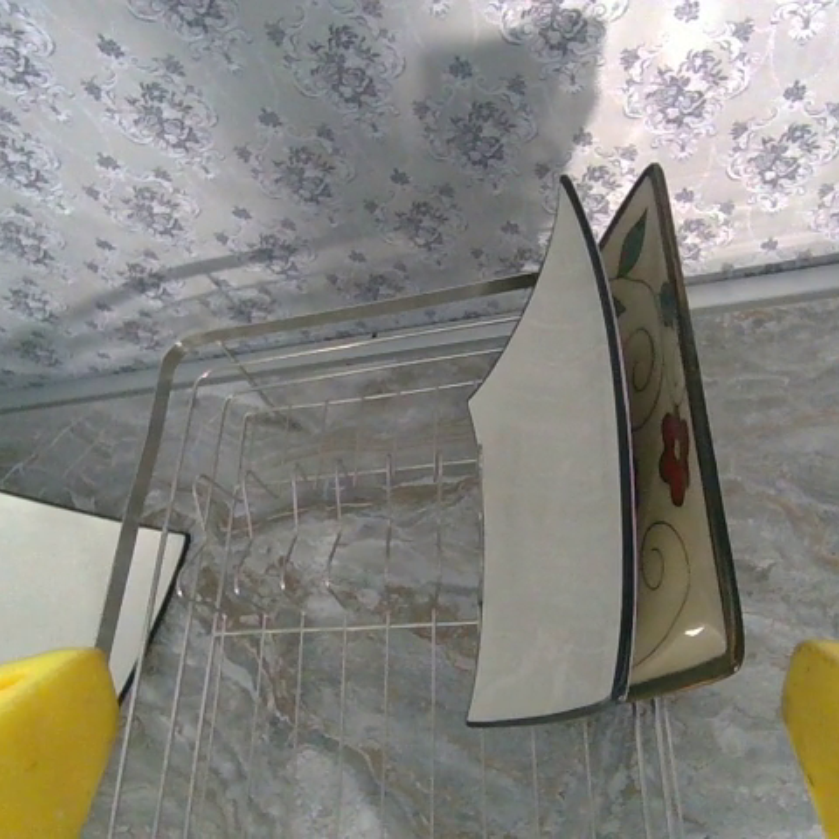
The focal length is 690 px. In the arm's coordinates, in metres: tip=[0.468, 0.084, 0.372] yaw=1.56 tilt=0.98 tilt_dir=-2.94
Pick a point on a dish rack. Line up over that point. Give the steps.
Dish rack: pixel (294, 707)
Where the gripper would land: (634, 765)
Offset right in the image: about -0.217 m
Offset up in the image: about 0.041 m
Image right, in the arm's axes = (cos(yaw), sin(yaw)) = (cos(1.56), sin(1.56)) = (0.011, 1.000)
Image up, in the arm's axes = (-sin(yaw), cos(yaw)) = (-1.000, 0.011)
Move = offset right * image right + offset up * image up = -0.217 * (0.011, 1.000) + 0.041 * (-1.000, 0.011) = (-0.043, -0.217) m
New position = tip + move = (0.468, 0.084) + (-0.043, -0.217) = (0.425, -0.133) m
Distance to move = sqrt((-0.043)^2 + (-0.217)^2) = 0.221 m
Lined up to begin with (within 0.02 m)? 0.221 >= 0.02, so no
